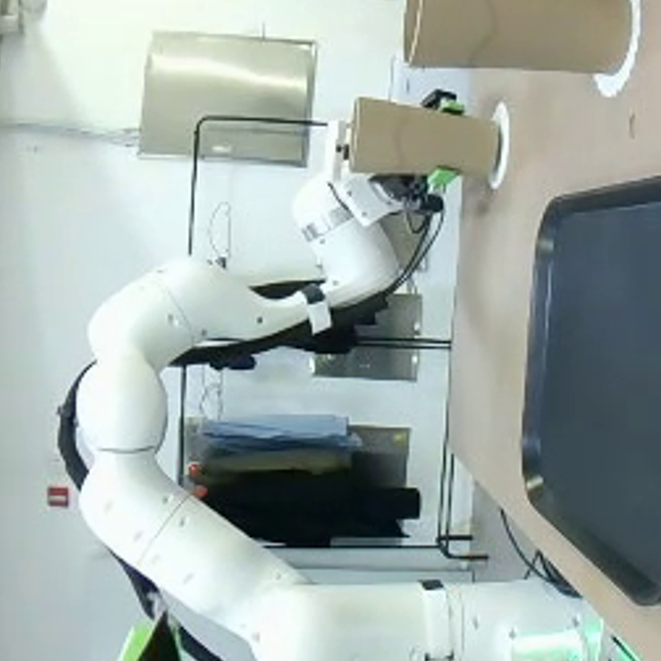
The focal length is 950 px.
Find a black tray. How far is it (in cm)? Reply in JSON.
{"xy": [617, 402], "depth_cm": 65.3}
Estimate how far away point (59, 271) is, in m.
4.164
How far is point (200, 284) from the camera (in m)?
1.143
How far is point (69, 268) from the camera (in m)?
4.172
